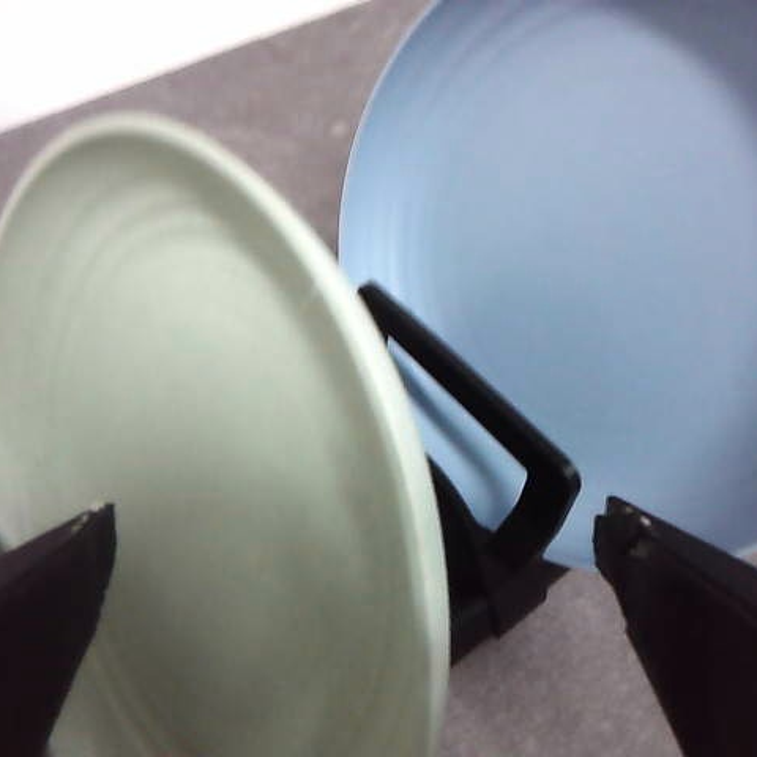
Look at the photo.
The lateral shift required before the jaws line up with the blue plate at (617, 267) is 8 centimetres right.
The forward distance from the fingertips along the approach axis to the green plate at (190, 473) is 6 centimetres.
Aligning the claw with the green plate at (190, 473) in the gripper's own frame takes 5 centimetres left and 2 centimetres down.
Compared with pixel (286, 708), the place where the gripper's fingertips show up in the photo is higher.
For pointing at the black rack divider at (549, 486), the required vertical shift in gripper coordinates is down.
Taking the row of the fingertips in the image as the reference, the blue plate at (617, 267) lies above it.
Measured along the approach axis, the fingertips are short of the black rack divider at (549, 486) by 8 centimetres.
